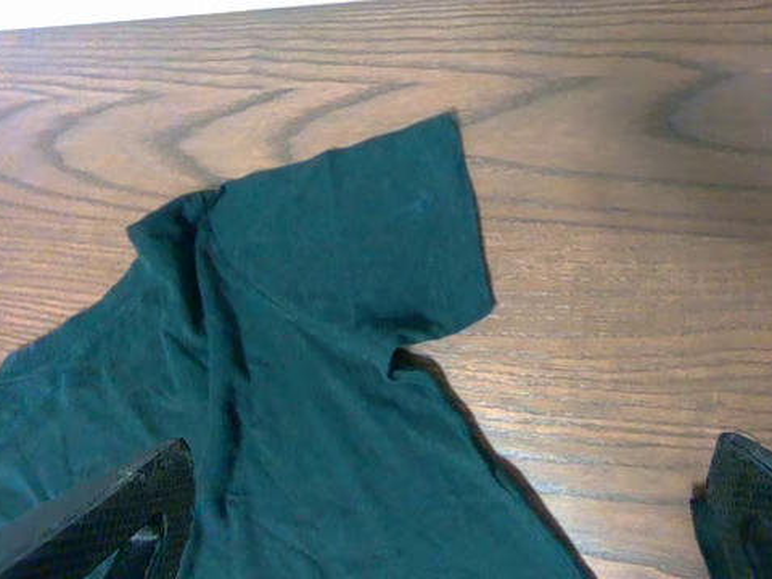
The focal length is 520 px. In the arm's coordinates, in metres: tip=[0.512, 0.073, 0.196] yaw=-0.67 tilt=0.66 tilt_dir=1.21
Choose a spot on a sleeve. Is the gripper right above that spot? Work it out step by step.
Sleeve: at (372, 225)
Where the gripper would land: (530, 420)
Error right in the picture ≈ -0.096 m
Error up in the picture ≈ 0.116 m
Picture right, in the arm's axes = (cos(yaw), sin(yaw)) = (cos(-0.67), sin(-0.67)) = (0.784, -0.621)
Picture up, in the arm's axes = (-sin(yaw), cos(yaw)) = (0.621, 0.784)
Move = error right × picture right + error up × picture up = -0.096 × (0.784, -0.621) + 0.116 × (0.621, 0.784) = (-0.003, 0.151) m
Goal = tip + move = (0.512, 0.073) + (-0.003, 0.151) = (0.509, 0.224) m
Distance to move = √((-0.003)² + 0.151²) = 0.151 m
Lined up (within 0.02 m)? 0.151 ≥ 0.02, so no
